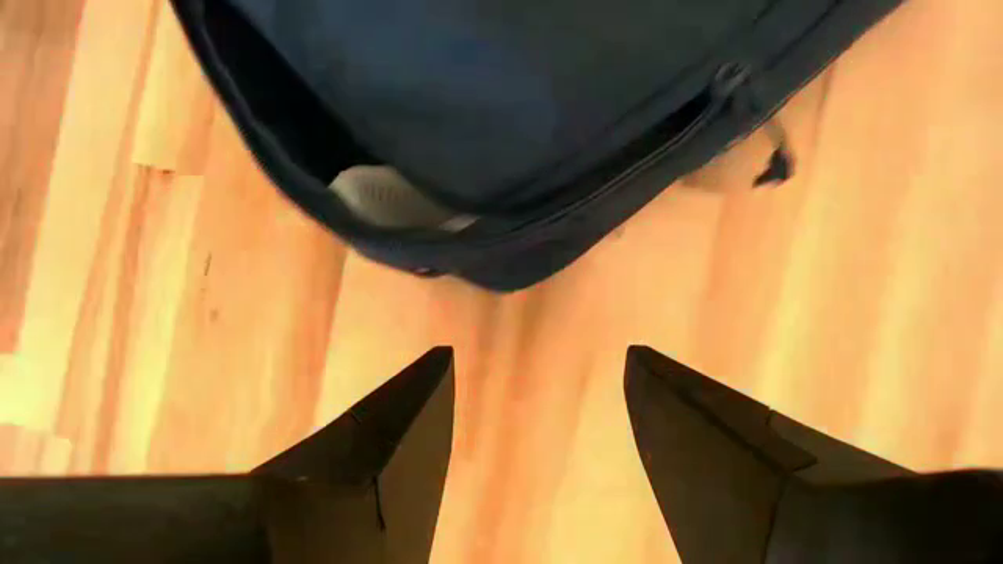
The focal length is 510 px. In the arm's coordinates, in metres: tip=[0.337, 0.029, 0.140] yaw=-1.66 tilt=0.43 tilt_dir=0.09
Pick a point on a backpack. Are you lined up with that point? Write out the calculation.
Backpack: at (472, 127)
Where the gripper would land: (545, 339)
Gap right in the picture ≈ -0.023 m
Gap up in the picture ≈ 0.071 m
Picture right, in the arm's axes = (cos(yaw), sin(yaw)) = (cos(-1.66), sin(-1.66)) = (-0.089, -0.996)
Picture up, in the arm's axes = (-sin(yaw), cos(yaw)) = (0.996, -0.089)
Move = gap right · picture right + gap up · picture up = -0.023 · (-0.089, -0.996) + 0.071 · (0.996, -0.089) = (0.073, 0.017) m
New position = tip + move = (0.337, 0.029) + (0.073, 0.017) = (0.410, 0.046) m
Distance to move = √(0.073² + 0.017²) = 0.075 m
Lined up (within 0.02 m)? 0.075 ≥ 0.02, so no
